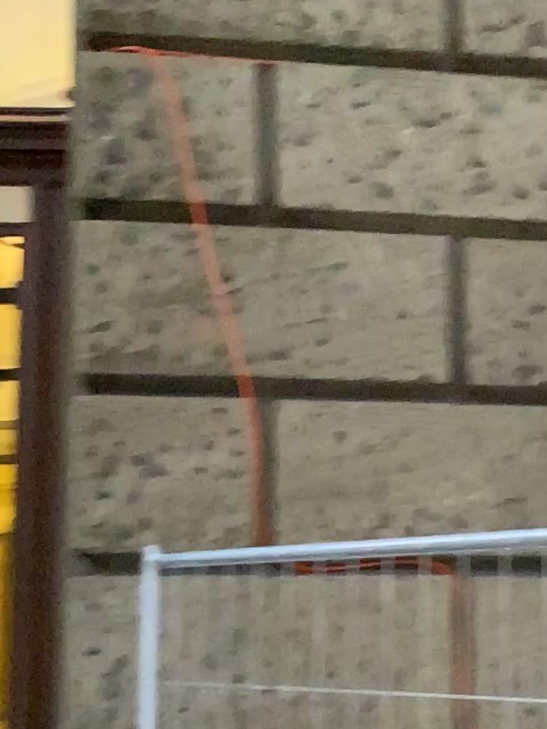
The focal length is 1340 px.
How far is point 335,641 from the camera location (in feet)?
12.1

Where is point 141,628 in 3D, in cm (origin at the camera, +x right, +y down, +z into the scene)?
(-32, 65, 327)

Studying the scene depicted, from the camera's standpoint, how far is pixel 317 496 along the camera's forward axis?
3.78m

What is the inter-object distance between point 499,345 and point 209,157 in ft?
3.32

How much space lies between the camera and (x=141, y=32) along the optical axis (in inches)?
159

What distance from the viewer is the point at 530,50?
13.6 ft

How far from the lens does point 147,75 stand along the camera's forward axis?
13.1 feet

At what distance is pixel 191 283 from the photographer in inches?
153

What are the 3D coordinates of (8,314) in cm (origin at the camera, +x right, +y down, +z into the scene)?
(-89, -16, 460)

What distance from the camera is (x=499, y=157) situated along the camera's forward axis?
4.07 meters

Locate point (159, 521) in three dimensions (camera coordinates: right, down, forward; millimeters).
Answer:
(-320, 445, 3778)

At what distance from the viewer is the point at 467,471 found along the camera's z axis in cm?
385

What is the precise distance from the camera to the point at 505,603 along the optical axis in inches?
145
